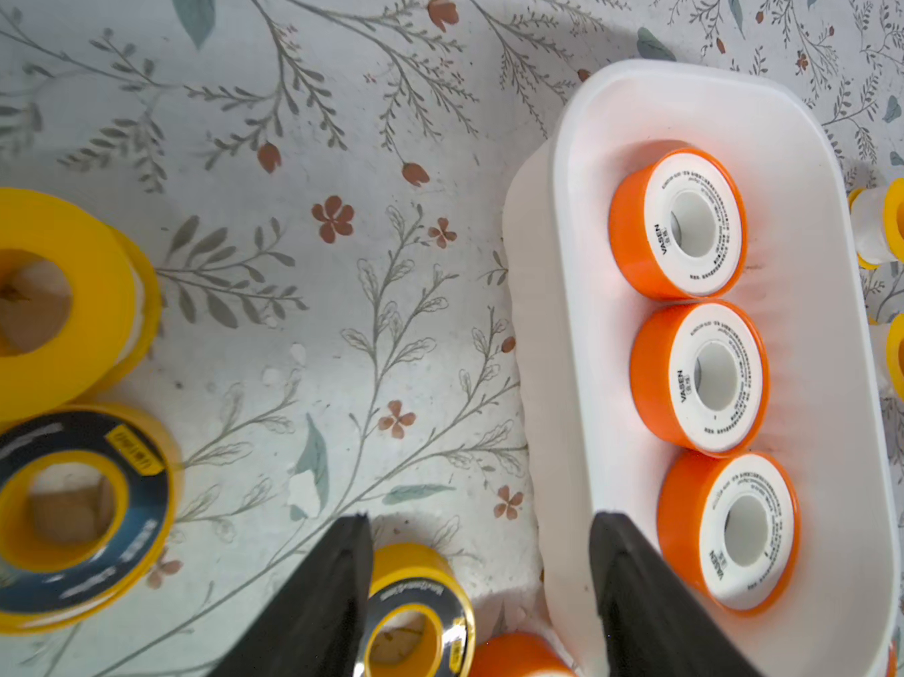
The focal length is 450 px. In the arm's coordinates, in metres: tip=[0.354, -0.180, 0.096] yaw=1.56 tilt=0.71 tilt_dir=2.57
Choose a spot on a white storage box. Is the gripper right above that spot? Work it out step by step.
White storage box: at (845, 441)
Spot straight below the gripper: (396, 445)
Error right in the picture ≈ 0.206 m
Error up in the picture ≈ -0.008 m
Picture right, in the arm's axes = (cos(yaw), sin(yaw)) = (cos(1.56), sin(1.56)) = (0.011, 1.000)
Picture up, in the arm's axes = (-sin(yaw), cos(yaw)) = (-1.000, 0.011)
Move = error right · picture right + error up · picture up = 0.206 · (0.011, 1.000) + (-0.008) · (-1.000, 0.011) = (0.010, 0.206) m
New position = tip + move = (0.354, -0.180) + (0.010, 0.206) = (0.364, 0.026) m
Length of the move = √(0.010² + 0.206²) = 0.206 m
Lined up (within 0.02 m)? 0.206 ≥ 0.02, so no
